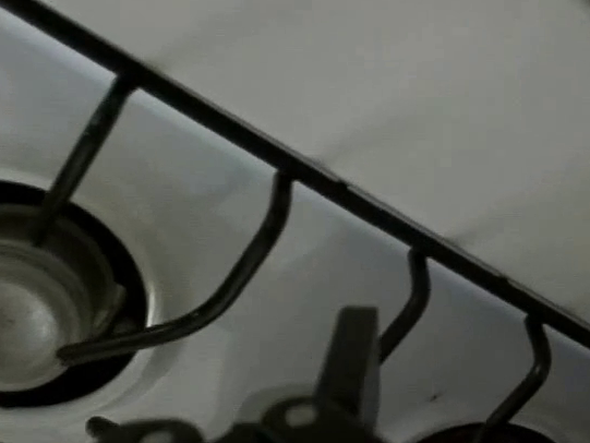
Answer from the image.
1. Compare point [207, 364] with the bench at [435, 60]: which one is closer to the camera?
The bench at [435, 60], by the look of it.
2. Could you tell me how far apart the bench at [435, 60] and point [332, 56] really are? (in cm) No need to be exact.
3 cm or so.
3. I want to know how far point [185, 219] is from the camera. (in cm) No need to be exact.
31 cm from the camera.
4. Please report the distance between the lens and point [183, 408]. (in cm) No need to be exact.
36 cm.
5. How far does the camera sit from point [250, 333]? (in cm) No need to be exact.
33 cm or so.
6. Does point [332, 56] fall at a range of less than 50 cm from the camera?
yes
